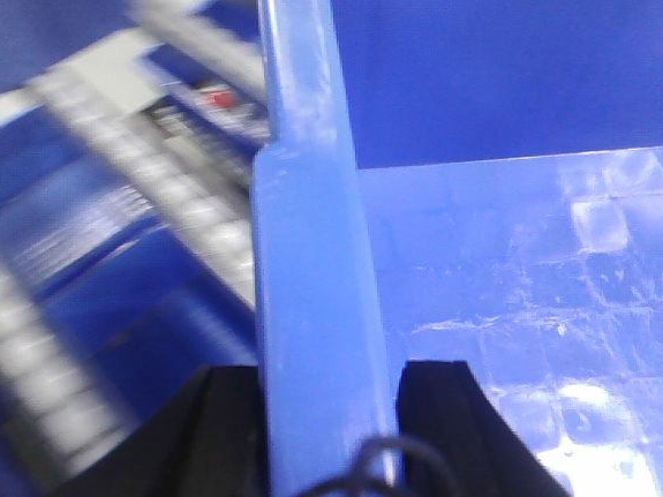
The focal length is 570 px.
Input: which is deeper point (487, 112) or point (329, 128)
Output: Point (487, 112).
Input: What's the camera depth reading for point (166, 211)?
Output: 508 millimetres.
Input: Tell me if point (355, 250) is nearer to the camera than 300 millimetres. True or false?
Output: True.
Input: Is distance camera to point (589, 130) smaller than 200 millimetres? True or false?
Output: False.
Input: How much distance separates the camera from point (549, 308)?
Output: 291 millimetres.
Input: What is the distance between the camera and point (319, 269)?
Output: 114 millimetres.
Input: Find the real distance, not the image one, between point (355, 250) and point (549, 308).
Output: 205 millimetres.
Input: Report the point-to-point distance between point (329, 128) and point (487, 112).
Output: 181 millimetres.
